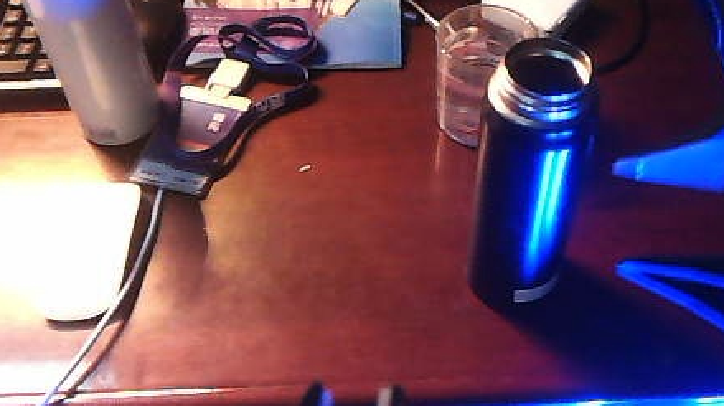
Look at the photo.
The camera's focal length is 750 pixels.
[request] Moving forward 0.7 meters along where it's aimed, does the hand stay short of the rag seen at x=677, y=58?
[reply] This image doesn't seem to have a rag in it.
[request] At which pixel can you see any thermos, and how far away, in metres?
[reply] x=531, y=170, 0.409 meters
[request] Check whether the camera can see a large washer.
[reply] No
